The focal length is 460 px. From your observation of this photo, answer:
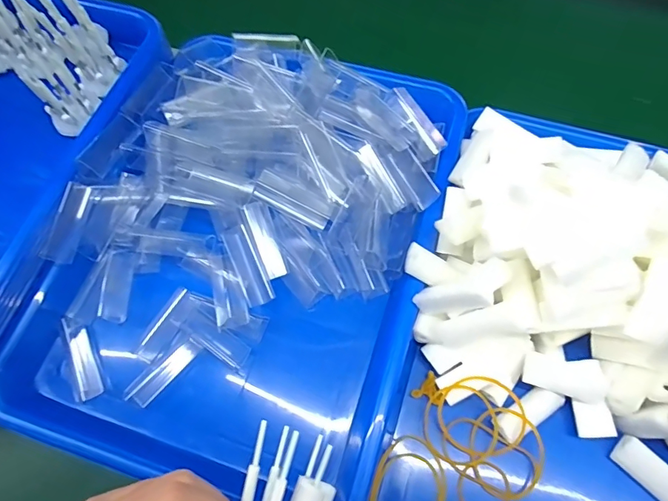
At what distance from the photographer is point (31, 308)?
1.003ft

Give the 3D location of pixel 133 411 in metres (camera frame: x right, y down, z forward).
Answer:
(-0.131, 0.105, 0.297)

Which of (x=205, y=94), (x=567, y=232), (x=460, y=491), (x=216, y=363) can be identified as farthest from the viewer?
(x=205, y=94)

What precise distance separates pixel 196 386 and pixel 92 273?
112 millimetres

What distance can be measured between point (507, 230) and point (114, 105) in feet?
0.957

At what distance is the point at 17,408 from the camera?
290mm

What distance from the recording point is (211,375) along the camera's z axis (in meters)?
0.308

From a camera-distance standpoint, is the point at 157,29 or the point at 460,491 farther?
the point at 157,29

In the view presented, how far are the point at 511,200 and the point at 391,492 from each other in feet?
0.620

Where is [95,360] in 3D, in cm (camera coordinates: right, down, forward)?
(-16.2, 7.4, 30.9)

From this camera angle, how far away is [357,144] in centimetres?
33.8

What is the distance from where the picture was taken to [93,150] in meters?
0.328

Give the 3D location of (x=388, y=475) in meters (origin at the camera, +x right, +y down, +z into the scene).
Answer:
(0.033, 0.138, 0.281)

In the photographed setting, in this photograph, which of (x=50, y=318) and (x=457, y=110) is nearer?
(x=50, y=318)

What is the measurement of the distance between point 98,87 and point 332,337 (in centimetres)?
27.0

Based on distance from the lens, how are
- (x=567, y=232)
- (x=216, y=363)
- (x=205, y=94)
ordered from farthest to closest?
(x=205, y=94) → (x=216, y=363) → (x=567, y=232)

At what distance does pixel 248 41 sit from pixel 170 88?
72mm

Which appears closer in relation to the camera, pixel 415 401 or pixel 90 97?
pixel 415 401

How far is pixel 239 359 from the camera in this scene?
31.0 cm

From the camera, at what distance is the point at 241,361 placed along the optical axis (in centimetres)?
30.8

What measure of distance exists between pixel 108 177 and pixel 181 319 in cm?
11.6

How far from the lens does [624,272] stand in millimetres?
242

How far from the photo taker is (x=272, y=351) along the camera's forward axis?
31.3 centimetres
